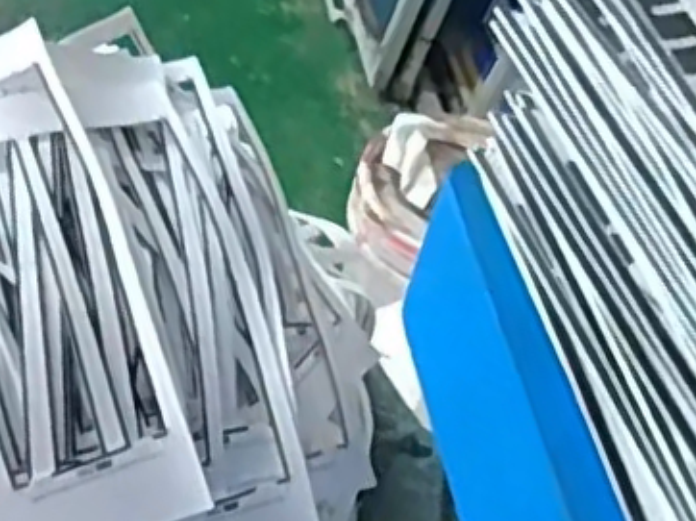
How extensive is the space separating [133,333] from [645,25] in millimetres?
412

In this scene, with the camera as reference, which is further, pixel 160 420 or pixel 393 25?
pixel 393 25

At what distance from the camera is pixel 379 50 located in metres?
2.179

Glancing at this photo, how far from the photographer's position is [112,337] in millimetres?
697

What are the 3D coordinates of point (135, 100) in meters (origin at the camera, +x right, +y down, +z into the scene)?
(-0.153, -0.115, 0.780)

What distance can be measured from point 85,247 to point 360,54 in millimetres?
1612

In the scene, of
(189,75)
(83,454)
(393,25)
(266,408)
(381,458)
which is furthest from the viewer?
(393,25)

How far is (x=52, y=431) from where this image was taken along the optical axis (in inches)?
26.03

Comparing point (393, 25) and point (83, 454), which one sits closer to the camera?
point (83, 454)

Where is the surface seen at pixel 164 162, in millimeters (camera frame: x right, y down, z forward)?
(-131, -70, 774)

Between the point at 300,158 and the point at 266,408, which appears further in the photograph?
the point at 300,158

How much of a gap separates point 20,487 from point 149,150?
0.256 meters

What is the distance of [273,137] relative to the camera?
2.187 m

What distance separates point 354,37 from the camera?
2329mm

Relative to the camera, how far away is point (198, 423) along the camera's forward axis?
708 millimetres

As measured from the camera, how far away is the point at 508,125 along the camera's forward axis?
47.0 centimetres

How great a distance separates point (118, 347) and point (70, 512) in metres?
0.106

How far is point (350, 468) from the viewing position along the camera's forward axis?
796 mm

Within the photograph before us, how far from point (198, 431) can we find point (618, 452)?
1.165 feet

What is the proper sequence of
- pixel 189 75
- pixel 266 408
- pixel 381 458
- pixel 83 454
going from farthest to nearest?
pixel 381 458 > pixel 189 75 > pixel 266 408 > pixel 83 454

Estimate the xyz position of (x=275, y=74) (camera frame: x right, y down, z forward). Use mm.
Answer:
(-148, -385, 2256)

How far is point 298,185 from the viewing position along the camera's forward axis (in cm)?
218.4
